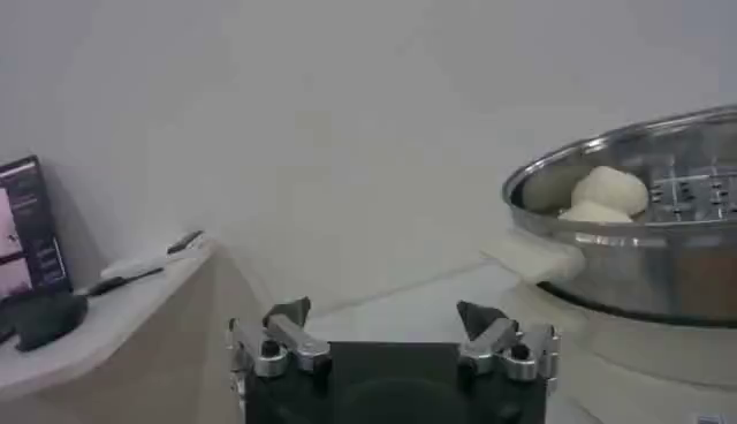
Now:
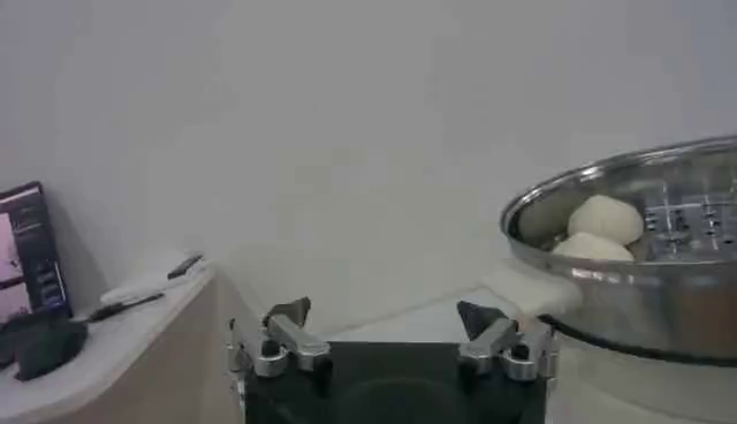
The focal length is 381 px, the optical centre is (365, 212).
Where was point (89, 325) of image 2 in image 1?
[89, 299]
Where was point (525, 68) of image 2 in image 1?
[530, 39]
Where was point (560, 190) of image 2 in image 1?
[564, 162]
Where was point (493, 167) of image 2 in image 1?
[495, 142]
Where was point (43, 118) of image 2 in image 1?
[37, 90]
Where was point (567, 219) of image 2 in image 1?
[570, 190]
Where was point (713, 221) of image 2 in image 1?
[719, 192]
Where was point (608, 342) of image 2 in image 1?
[610, 308]
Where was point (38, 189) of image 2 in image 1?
[35, 163]
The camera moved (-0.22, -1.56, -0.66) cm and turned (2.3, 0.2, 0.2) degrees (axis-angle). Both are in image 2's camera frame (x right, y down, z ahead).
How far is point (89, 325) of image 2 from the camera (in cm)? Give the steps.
Match in image 1: (89, 299)
Lens distortion: small
Without the rotation = (89, 299) rotated by (-2.3, -0.2, -0.2) degrees = (84, 316)
Parallax in y = 316 − 325 = -9 px, too small to triangulate
Estimated depth ≈ 61.6 cm
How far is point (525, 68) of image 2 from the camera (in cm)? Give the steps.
Match in image 1: (530, 39)
Lens distortion: small
Without the rotation = (530, 39) rotated by (-2.3, -0.2, -0.2) degrees = (525, 57)
Parallax in y = 57 − 68 = -11 px
Pixels from centre = 57 − 212 = -155 px
Depth = (focal length × move down − pixels from centre × move ahead) ÷ parallax = (381 × (-1.56) − (-155) × (-0.66)) ÷ (-11) = (-594.36 − 102.3) ÷ (-11) = -696.66 ÷ (-11) = 63.3 cm
